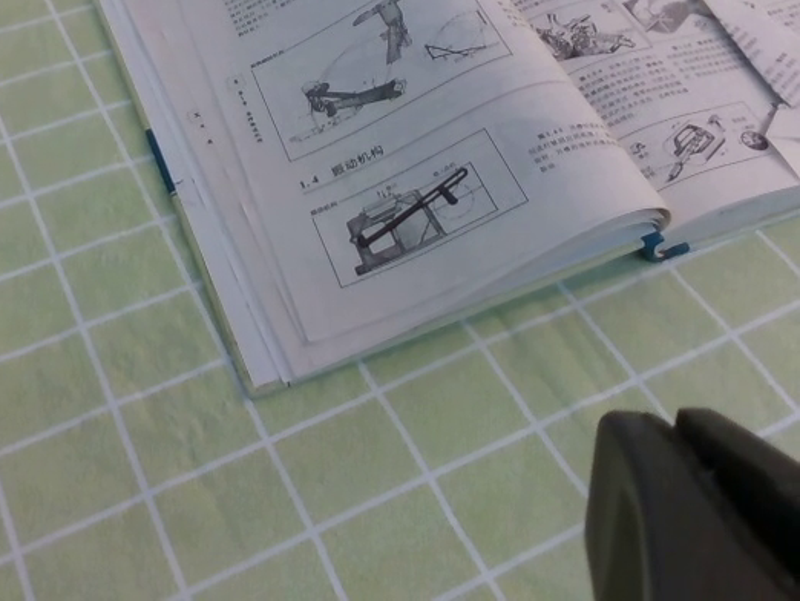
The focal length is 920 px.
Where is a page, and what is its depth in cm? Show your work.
Position in the image: (417, 147)
Edge pixels: (250, 195), (526, 24)
Span in the image = √((526 - 250)² + (195 - 24)²) = 325 px
True span ≈ 15.8 cm
Distance from the camera = focal length · true span / span in the image = 920 · 15.8 / 325 = 44.7 cm
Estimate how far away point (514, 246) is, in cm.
38.6
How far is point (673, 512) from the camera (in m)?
0.085
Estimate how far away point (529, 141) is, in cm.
41.2
